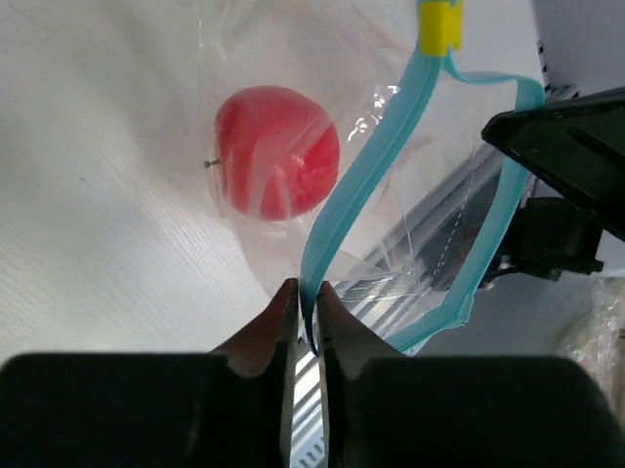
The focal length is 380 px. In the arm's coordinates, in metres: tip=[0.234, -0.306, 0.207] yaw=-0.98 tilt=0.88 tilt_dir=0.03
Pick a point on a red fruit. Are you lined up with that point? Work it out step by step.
Red fruit: pixel (276, 151)
Spot straight below the gripper: (181, 227)
Offset right in the image ≈ 0.023 m
Offset up in the image ≈ 0.057 m
Image right, in the arm's axes = (cos(yaw), sin(yaw)) = (cos(-0.98), sin(-0.98)) = (0.557, -0.830)
Image up, in the arm's axes = (-sin(yaw), cos(yaw)) = (0.830, 0.557)
Move = offset right * image right + offset up * image up = 0.023 * (0.557, -0.830) + 0.057 * (0.830, 0.557) = (0.060, 0.013) m
Goal = tip + move = (0.234, -0.306) + (0.060, 0.013) = (0.294, -0.293) m
Length of the move = sqrt(0.060^2 + 0.013^2) = 0.061 m
Lined up (within 0.02 m)? 0.061 >= 0.02, so no
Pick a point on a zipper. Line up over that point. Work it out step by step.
Zipper: pixel (361, 185)
Spot straight below the gripper: (181, 227)
Offset right in the image ≈ 0.006 m
Offset up in the image ≈ 0.040 m
Image right, in the arm's axes = (cos(yaw), sin(yaw)) = (cos(-0.98), sin(-0.98)) = (0.557, -0.830)
Image up, in the arm's axes = (-sin(yaw), cos(yaw)) = (0.830, 0.557)
Move = offset right * image right + offset up * image up = 0.006 * (0.557, -0.830) + 0.040 * (0.830, 0.557) = (0.037, 0.017) m
Goal = tip + move = (0.234, -0.306) + (0.037, 0.017) = (0.271, -0.289) m
Length of the move = sqrt(0.037^2 + 0.017^2) = 0.041 m
Lined up already (within 0.02 m)? 0.041 >= 0.02, so no
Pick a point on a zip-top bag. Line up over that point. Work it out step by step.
Zip-top bag: pixel (244, 58)
Spot straight below the gripper: (181, 227)
Offset right in the image ≈ 0.055 m
Offset up in the image ≈ 0.140 m
Image right, in the arm's axes = (cos(yaw), sin(yaw)) = (cos(-0.98), sin(-0.98)) = (0.557, -0.830)
Image up, in the arm's axes = (-sin(yaw), cos(yaw)) = (0.830, 0.557)
Move = offset right * image right + offset up * image up = 0.055 * (0.557, -0.830) + 0.140 * (0.830, 0.557) = (0.147, 0.032) m
Goal = tip + move = (0.234, -0.306) + (0.147, 0.032) = (0.381, -0.274) m
Length of the move = sqrt(0.147^2 + 0.032^2) = 0.150 m
Lined up already (within 0.02 m)? 0.150 >= 0.02, so no
